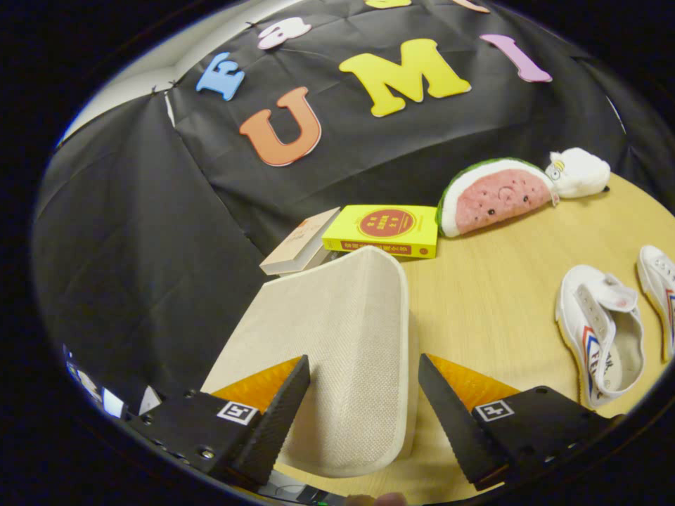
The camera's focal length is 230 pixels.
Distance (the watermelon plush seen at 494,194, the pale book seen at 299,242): 0.489 m
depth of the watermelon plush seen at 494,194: 0.368 m
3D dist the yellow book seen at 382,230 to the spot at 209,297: 0.772 m
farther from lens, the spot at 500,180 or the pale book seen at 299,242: The pale book seen at 299,242
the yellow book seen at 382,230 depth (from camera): 0.507 m
